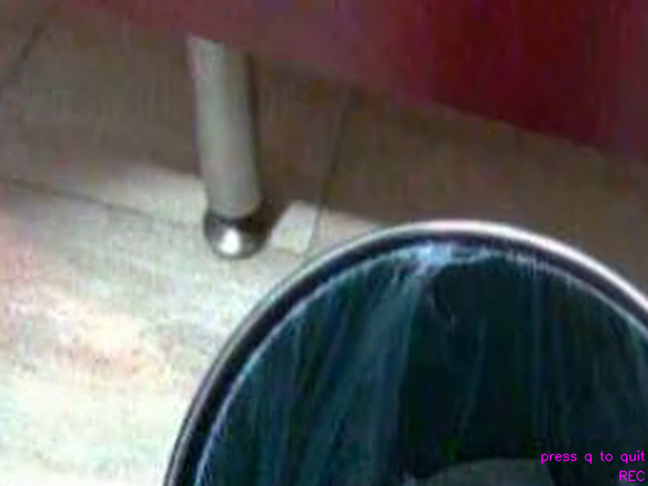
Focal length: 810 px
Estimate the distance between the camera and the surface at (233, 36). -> ~53.3 centimetres.
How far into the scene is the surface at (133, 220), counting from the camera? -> ~72.6 centimetres.
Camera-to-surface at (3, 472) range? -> ~61.0 centimetres.
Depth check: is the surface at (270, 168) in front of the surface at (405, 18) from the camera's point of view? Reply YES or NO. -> NO.
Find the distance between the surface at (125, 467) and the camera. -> ~60.9 centimetres.
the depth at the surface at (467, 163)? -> ~75.7 centimetres.
